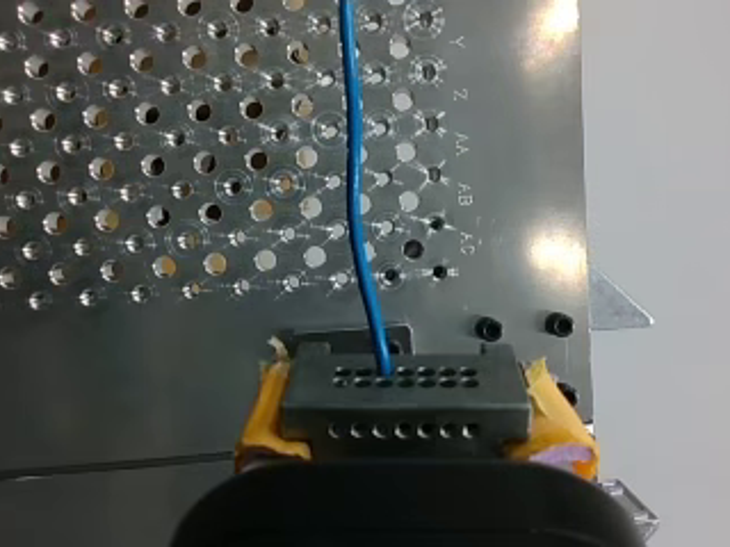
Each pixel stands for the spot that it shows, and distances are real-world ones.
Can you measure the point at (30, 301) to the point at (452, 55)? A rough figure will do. 0.19m
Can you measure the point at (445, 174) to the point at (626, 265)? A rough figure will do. 0.09m
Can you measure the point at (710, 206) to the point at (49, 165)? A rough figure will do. 0.28m
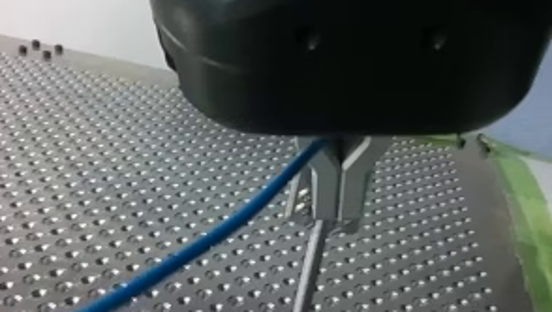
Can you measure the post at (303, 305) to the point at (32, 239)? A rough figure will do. 0.21m
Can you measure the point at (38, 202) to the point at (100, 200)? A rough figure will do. 0.04m
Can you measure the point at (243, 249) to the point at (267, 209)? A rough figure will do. 0.06m
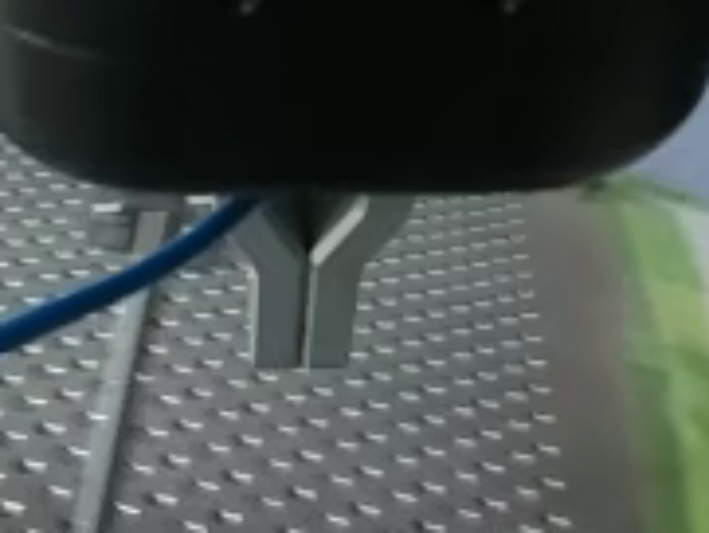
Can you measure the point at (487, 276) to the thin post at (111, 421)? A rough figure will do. 0.30m
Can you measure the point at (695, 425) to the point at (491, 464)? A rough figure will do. 0.10m
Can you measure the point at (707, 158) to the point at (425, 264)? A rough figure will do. 0.31m
